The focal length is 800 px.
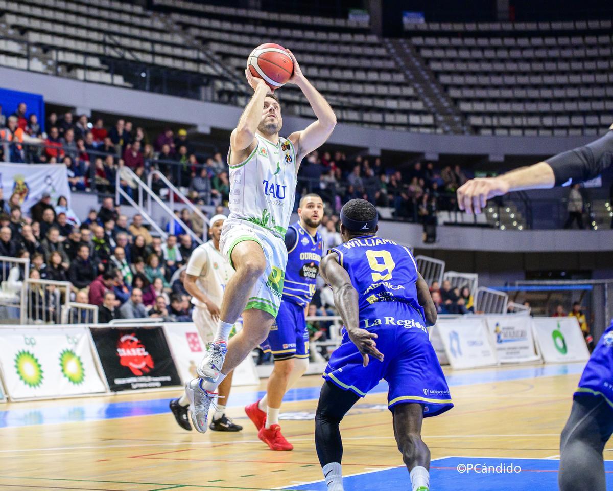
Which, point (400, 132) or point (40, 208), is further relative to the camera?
point (400, 132)

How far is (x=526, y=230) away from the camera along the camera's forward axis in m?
28.5

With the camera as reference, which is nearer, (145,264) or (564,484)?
(564,484)

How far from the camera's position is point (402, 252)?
458 centimetres

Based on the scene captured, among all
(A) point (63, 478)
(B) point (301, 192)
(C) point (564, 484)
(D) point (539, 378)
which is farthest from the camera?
(B) point (301, 192)

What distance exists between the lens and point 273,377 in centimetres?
692

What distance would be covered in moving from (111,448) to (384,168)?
77.9 ft

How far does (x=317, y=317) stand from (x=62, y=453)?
33.5ft

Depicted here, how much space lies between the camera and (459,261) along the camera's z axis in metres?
30.3

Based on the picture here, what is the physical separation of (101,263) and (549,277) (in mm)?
21369

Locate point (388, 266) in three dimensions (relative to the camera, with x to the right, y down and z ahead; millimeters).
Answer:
(456, 117, 4441)

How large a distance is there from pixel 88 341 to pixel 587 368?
10.3m

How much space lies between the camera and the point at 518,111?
3128 cm

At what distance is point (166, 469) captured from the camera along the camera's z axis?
217 inches

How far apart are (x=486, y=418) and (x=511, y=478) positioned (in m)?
3.83

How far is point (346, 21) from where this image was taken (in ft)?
111

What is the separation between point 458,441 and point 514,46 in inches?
1165

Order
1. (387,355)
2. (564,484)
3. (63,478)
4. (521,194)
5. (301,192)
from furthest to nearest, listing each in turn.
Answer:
(521,194) → (301,192) → (63,478) → (387,355) → (564,484)

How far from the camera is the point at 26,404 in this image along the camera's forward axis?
11.0m

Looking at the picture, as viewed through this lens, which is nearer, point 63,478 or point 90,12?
point 63,478

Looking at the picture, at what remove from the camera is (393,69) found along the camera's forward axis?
32312 millimetres

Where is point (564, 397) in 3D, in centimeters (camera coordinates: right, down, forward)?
(348, 204, 1080)

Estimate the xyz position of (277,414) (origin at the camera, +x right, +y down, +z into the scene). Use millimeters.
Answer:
(-246, 1414, 6727)
